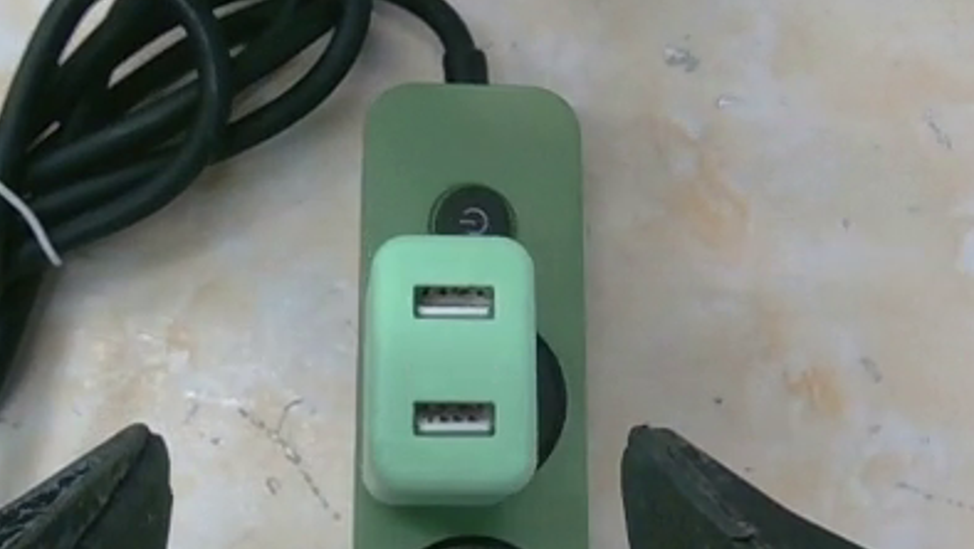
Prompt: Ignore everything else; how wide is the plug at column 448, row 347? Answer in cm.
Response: Around 2.7 centimetres.

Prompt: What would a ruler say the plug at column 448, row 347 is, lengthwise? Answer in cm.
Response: Around 4.1 centimetres.

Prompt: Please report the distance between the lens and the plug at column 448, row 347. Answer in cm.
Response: Around 16.2 centimetres.

